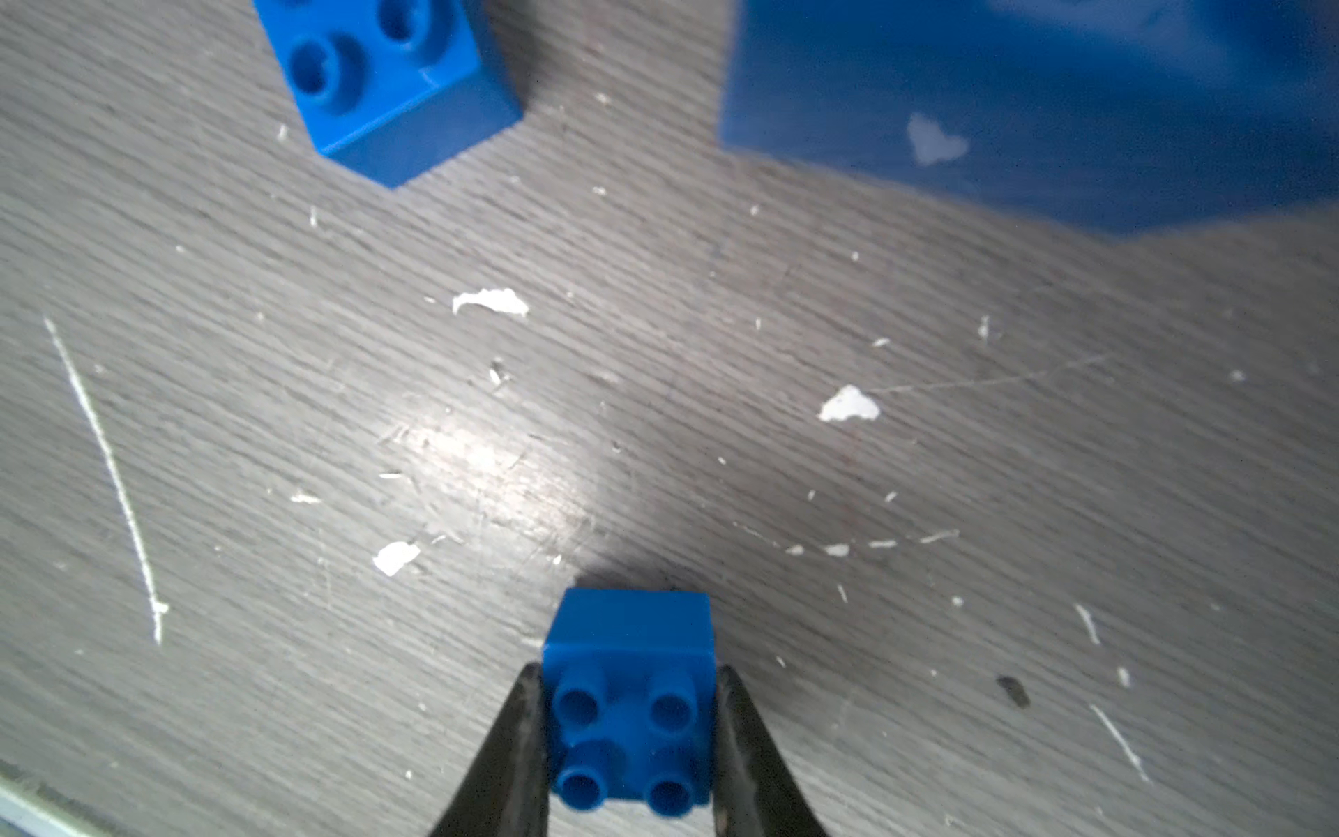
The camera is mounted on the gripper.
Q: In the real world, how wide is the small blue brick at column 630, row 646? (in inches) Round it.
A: The small blue brick at column 630, row 646 is approximately 1 in in width.
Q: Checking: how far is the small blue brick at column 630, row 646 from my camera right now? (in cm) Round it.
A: The z-distance from the camera to the small blue brick at column 630, row 646 is 8 cm.
